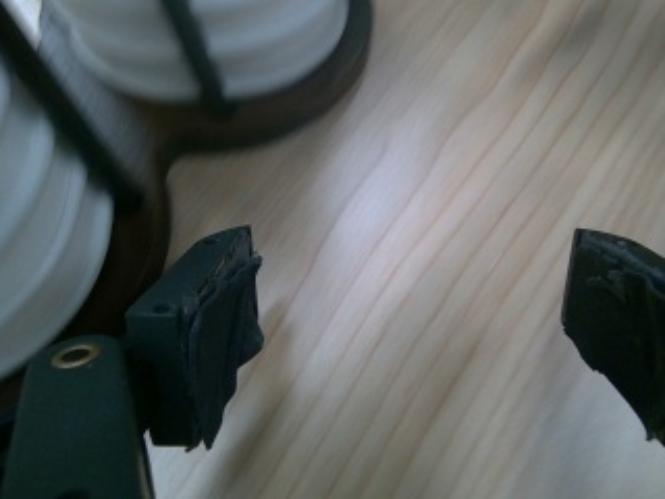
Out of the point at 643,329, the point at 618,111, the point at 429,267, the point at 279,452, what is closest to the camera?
the point at 643,329

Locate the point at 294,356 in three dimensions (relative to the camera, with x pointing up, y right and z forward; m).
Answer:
(-0.030, -0.010, 0.125)

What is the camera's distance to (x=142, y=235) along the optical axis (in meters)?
0.130

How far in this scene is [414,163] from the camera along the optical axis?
0.501 feet

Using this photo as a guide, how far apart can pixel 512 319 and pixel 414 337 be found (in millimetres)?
31

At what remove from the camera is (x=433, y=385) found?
12.3 cm

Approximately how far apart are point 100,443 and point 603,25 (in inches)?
8.99

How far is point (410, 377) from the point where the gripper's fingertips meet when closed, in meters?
0.036

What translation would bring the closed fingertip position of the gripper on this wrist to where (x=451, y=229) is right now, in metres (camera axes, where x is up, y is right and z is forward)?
(0.008, 0.020, 0.033)

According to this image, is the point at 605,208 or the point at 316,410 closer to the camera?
the point at 316,410

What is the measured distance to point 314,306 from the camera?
0.131 meters

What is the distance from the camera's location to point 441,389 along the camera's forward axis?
12.3cm

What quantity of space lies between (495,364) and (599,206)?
0.229ft

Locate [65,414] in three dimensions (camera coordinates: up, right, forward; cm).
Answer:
(-2.0, -3.2, 5.6)

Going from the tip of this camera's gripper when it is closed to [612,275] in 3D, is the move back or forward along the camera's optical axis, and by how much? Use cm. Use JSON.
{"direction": "back", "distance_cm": 3.3}

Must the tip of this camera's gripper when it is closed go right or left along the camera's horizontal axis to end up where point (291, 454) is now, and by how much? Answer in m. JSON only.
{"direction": "left", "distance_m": 0.028}

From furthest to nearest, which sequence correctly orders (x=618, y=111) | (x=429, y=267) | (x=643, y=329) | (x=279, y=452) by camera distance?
(x=618, y=111) > (x=429, y=267) > (x=279, y=452) > (x=643, y=329)

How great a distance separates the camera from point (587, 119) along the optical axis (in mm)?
164

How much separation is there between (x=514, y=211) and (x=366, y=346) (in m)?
0.068

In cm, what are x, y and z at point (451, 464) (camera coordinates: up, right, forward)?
(-5.6, 3.1, 11.5)

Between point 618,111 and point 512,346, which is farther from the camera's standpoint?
point 618,111

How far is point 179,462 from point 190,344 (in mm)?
62

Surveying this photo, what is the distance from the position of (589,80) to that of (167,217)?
0.166 metres

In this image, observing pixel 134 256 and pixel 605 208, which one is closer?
pixel 134 256

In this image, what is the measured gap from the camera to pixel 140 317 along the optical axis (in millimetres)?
67

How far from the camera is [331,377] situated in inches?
4.87

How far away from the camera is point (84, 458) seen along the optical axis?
1.98 inches
